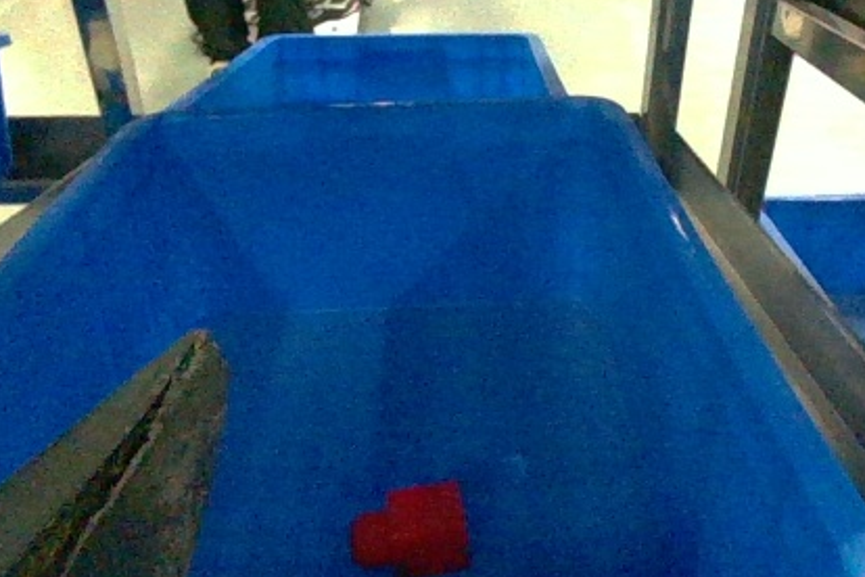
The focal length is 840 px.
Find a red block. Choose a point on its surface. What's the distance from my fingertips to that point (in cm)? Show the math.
Where the fingertips would meet: at (566, 367), depth ≈ 10.1 cm
Red block: at (410, 529), depth ≈ 41.1 cm
Ahead = object depth − fingertip depth = 41.1 − 10.1 = 31.0 cm
Right of the fingertips ≈ -4.8 cm
Down from the fingertips ≈ 15.0 cm
Straight-line distance = √(ahead² + right² + down²) = √(31.0² + (-4.8)² + 15.0²) = 34.8 cm
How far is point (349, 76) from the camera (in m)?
1.021
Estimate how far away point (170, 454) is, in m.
0.082
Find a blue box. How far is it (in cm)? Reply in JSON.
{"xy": [732, 345], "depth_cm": 32.3}
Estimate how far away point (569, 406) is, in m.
0.536
